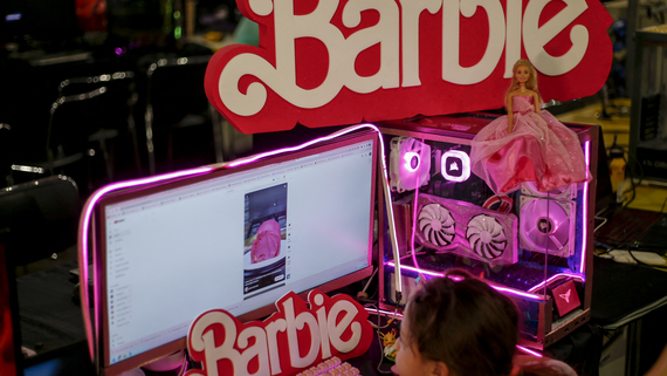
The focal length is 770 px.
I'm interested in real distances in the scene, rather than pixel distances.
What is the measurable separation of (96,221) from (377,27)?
2.29 feet

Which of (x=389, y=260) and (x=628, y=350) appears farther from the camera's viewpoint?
(x=628, y=350)

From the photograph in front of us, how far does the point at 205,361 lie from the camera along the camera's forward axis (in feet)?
4.24

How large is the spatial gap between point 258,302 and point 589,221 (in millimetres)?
698

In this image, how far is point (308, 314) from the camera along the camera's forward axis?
1430mm

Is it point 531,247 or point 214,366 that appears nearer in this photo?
point 214,366

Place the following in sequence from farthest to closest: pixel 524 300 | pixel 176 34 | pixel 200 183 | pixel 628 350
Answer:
pixel 176 34 → pixel 628 350 → pixel 524 300 → pixel 200 183

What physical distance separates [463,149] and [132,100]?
318 centimetres

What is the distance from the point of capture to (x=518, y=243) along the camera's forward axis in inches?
63.9

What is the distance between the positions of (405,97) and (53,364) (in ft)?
2.84

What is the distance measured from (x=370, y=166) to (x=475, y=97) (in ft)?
1.03

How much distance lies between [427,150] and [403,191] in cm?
12

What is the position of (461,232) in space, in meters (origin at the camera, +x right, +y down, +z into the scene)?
(0.27, 0.09, 1.63)

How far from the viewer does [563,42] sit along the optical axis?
5.93 ft

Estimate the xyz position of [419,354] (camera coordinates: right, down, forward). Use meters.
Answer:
(0.13, 0.25, 1.17)

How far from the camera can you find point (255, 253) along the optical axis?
1416 millimetres

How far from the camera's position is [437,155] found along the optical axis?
163 cm

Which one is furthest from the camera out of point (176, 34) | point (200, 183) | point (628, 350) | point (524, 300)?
point (176, 34)

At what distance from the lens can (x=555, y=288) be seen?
1.56 metres

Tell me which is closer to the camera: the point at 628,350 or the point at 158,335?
the point at 158,335

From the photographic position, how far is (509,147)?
1472 mm

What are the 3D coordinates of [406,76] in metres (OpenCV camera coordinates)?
(0.16, -0.24, 1.63)

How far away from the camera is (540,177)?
1.47m
